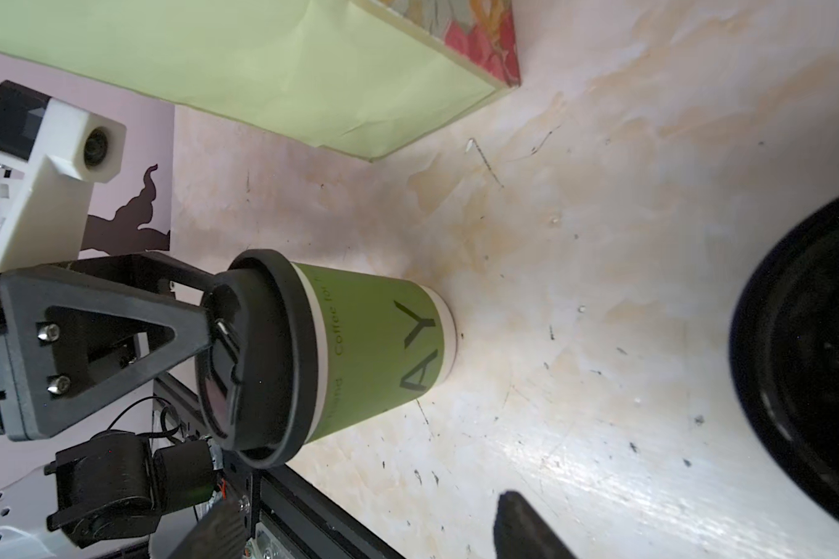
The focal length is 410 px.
<question>how wide the black-lidded small green paper cup is in centimeters? Answer in JSON.</question>
<answer>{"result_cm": 7.1}</answer>
<question>What is the longest measurement of the black-lidded small green paper cup in centimeters? Answer in JSON.</question>
<answer>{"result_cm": 10.6}</answer>
<question>Along the viewing direction, how far away is the black-lidded small green paper cup in centimeters? Answer in JSON.</question>
<answer>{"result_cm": 16.6}</answer>
